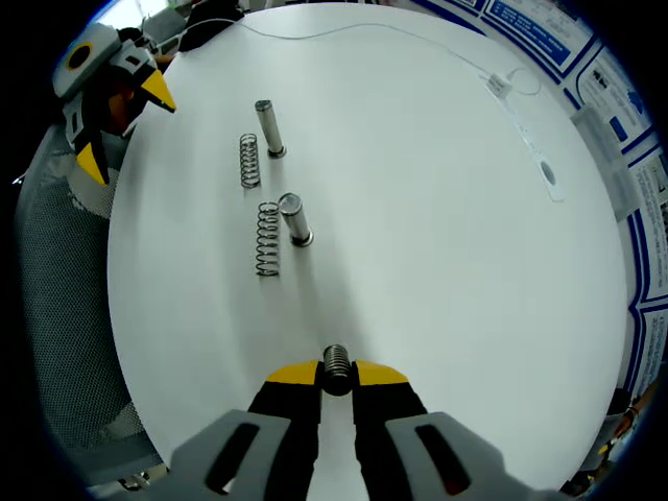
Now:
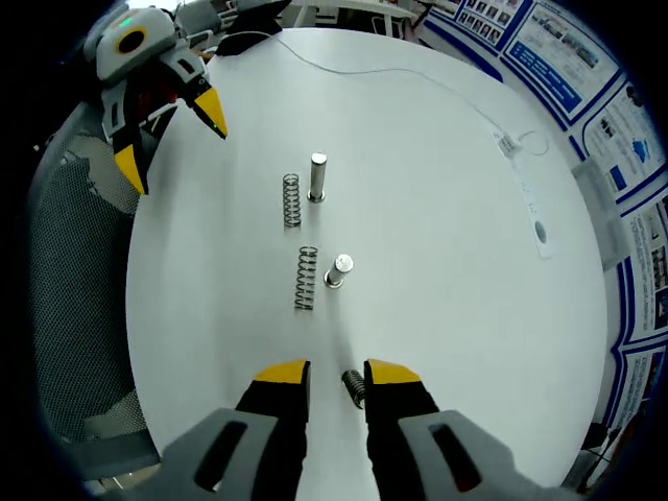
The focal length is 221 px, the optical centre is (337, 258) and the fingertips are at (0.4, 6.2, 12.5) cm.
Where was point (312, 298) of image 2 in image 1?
[276, 261]
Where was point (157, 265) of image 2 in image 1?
[131, 258]
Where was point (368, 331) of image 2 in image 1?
[354, 304]
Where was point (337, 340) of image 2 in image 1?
[313, 311]
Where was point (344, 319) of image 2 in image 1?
[320, 285]
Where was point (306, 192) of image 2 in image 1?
[263, 148]
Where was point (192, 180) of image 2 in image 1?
[159, 167]
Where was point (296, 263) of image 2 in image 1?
[256, 223]
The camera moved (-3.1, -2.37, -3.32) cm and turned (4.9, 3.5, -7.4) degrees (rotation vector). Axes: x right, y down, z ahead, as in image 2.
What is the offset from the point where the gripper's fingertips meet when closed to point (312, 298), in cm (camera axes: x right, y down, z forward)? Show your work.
Match in image 1: (276, 261)
Lens distortion: small
Corrected for the turn = (276, 261) rotated by (-4.9, -3.5, 7.4) degrees = (260, 271)
Shift in x = 260 - 312 = -52 px
Pixels from centre = 260 - 337 = -77 px
Depth = (focal length · move right - pixels from centre · move ahead) / shift = (221 · (-3.1) - (-77) · (-3.32)) / (-52) = (-685.1 - 255.64) / (-52) = -940.74 / (-52) = 18.1 cm
Right of the camera = (x - centre x) · depth / focal length = (312 - 337) · 18.1 / 221 = -2.0 cm
Down from the camera = (y - centre y) · depth / focal length = (298 - 258) · 18.1 / 221 = 3.3 cm
From the fingertips = (right, down, depth) - fingertips = (-2.0, 3.3, 18.1) - (0.4, 6.2, 12.5) = (-2.4, -2.9, 5.6) cm
If I closed now, would that point be between the fingertips? no
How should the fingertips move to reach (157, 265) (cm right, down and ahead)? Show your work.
Match in image 1: (131, 258)
Lens distortion: too large to triangulate
Estimated depth ≈ 16.7 cm
Right of the camera ≈ -18.2 cm
Down from the camera ≈ 0.7 cm
From the fingertips = (right, down, depth) - fingertips = (-18.2, 0.7, 16.7) - (0.4, 6.2, 12.5) = (-18.6, -5.5, 4.2) cm
If I closed now, would that point be between the fingertips? no
